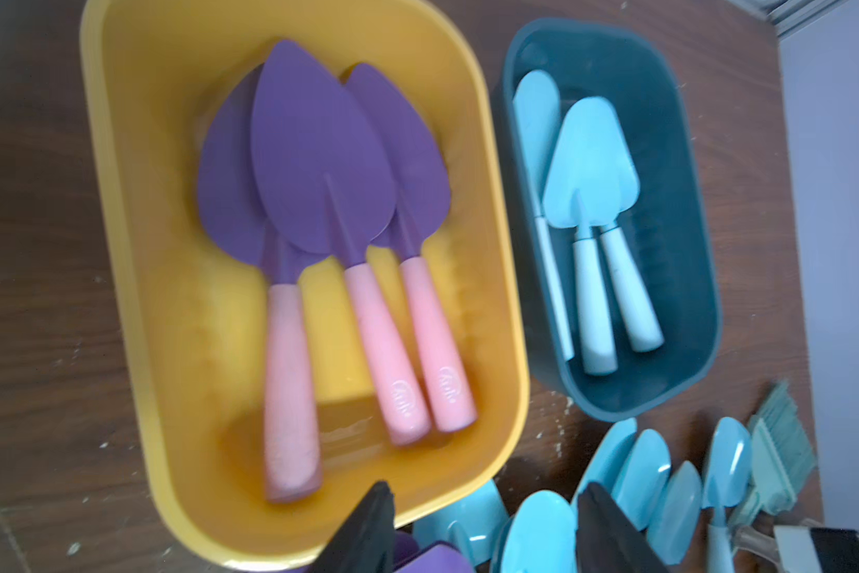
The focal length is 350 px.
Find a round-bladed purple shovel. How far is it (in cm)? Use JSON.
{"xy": [418, 169], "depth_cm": 21.8}
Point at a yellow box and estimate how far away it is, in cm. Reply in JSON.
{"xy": [188, 15], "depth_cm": 16.2}
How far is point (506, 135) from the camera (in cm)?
21.1
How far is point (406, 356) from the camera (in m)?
0.208
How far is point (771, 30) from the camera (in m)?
0.511
